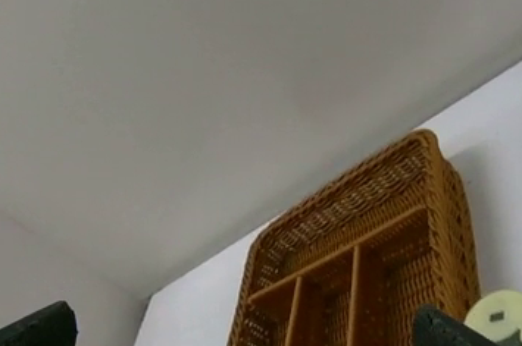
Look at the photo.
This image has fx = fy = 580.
Would the gripper have to move left or right to meet the yellow-green cap at <508, 327>? Answer: right
What's the approach distance from the fingertips to the yellow-green cap at <508, 327>, in mm? Answer: approximately 96 mm
